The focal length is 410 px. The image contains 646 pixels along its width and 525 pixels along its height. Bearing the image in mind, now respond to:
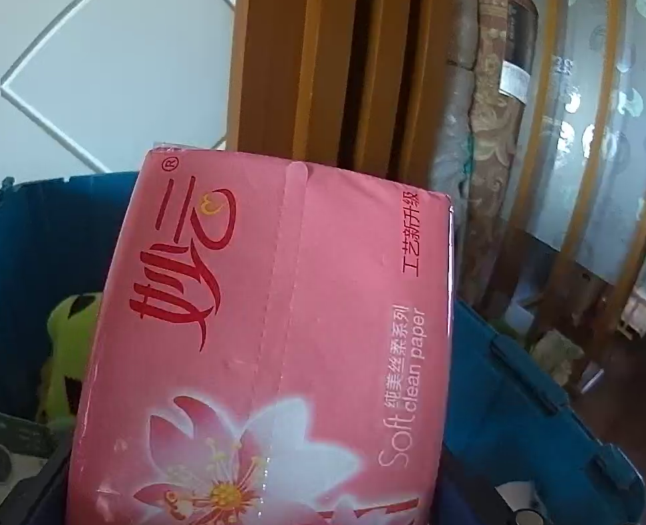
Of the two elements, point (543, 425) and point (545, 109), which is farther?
point (545, 109)

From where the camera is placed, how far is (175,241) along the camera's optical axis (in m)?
0.094

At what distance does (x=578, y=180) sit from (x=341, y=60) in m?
0.837

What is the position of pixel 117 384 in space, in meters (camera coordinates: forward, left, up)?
(0.080, 0.045, -0.027)

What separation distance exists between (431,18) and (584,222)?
2.351ft

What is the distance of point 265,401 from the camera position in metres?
0.085

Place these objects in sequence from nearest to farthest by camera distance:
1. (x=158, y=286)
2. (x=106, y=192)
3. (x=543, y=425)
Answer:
(x=158, y=286)
(x=543, y=425)
(x=106, y=192)

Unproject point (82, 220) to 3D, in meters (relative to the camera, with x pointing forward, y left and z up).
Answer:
(0.482, 0.318, 0.065)

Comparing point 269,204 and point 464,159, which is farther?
point 464,159

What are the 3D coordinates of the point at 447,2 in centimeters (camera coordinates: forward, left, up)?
(78.5, -31.0, 60.6)

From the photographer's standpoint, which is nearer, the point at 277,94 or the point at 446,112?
the point at 277,94

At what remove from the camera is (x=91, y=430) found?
0.075m

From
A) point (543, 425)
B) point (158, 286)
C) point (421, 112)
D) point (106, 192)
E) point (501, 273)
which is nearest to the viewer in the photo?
point (158, 286)

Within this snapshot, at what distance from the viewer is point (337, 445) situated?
0.085 metres

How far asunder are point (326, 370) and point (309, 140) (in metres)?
0.715

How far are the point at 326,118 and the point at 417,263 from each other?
70.8 cm

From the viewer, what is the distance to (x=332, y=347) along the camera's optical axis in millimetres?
92

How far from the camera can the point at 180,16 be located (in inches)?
25.59

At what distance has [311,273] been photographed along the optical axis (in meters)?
0.098

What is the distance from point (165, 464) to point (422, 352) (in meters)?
0.065

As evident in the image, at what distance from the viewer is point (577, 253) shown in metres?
1.098

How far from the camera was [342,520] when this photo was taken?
0.079 metres

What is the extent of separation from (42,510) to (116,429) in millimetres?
26
